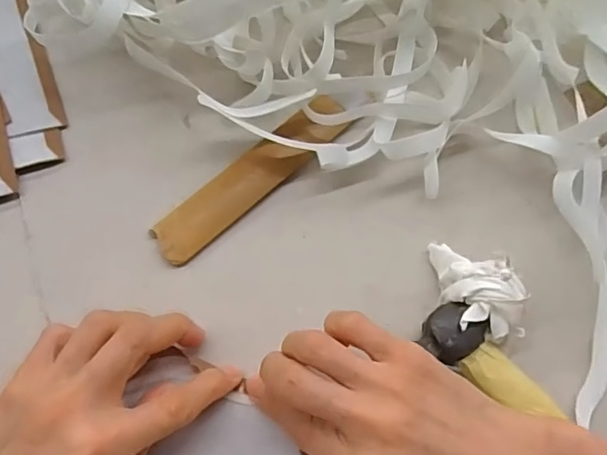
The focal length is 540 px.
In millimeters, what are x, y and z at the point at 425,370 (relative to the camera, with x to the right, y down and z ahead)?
(56, 66, 250)

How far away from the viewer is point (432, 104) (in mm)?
346

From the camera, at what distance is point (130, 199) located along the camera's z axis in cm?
33.5

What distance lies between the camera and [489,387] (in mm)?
281

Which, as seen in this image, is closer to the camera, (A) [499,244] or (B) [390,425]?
(B) [390,425]

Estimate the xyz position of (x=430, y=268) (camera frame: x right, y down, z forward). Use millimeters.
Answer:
(76, 25, 324)

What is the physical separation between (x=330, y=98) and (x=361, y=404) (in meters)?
0.211

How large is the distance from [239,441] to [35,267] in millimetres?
155

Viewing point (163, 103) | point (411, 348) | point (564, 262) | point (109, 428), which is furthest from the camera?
point (163, 103)

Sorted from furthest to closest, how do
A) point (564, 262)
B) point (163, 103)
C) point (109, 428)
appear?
point (163, 103) → point (564, 262) → point (109, 428)

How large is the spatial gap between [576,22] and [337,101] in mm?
163

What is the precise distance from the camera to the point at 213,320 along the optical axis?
12.12 inches

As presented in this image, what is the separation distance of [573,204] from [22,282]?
0.325 meters

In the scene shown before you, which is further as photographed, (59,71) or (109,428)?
(59,71)

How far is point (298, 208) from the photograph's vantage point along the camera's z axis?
0.341 metres

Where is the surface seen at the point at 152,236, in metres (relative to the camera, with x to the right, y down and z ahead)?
(-0.090, 0.005, 0.323)

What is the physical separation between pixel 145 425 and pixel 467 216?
0.726 ft

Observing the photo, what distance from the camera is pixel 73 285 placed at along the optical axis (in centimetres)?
31.1

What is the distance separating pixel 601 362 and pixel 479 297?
0.268 ft

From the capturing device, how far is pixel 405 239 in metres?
0.333

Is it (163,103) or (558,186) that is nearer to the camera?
(558,186)

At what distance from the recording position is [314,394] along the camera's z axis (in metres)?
0.239

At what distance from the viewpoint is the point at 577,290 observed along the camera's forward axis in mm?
309
